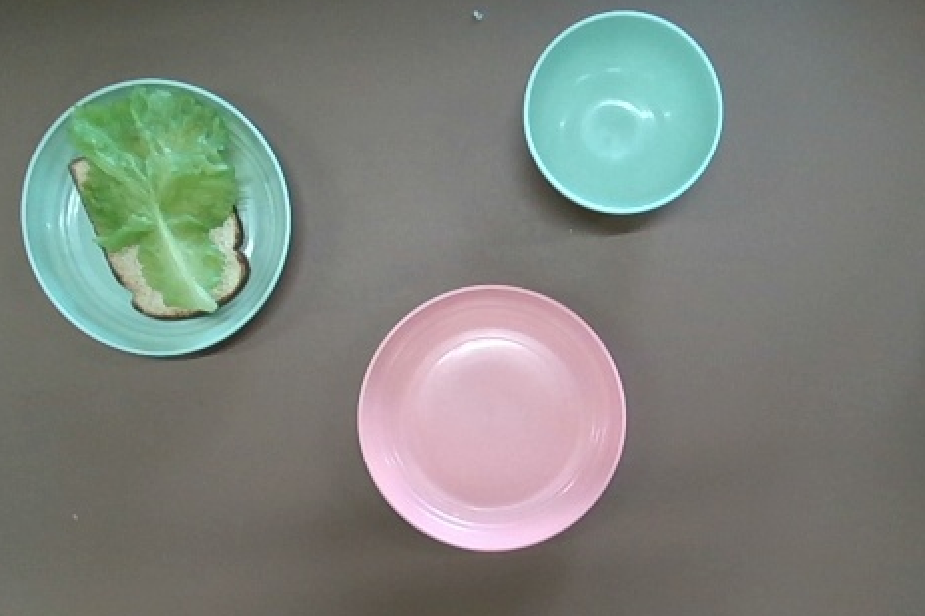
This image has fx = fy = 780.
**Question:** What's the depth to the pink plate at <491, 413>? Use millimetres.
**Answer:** 586mm

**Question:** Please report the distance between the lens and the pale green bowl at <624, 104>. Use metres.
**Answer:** 0.559m

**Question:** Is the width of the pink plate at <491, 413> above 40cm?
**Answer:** no

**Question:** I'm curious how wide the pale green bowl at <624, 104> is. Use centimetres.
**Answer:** 13.4cm

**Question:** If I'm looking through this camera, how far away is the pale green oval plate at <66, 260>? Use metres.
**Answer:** 0.579m

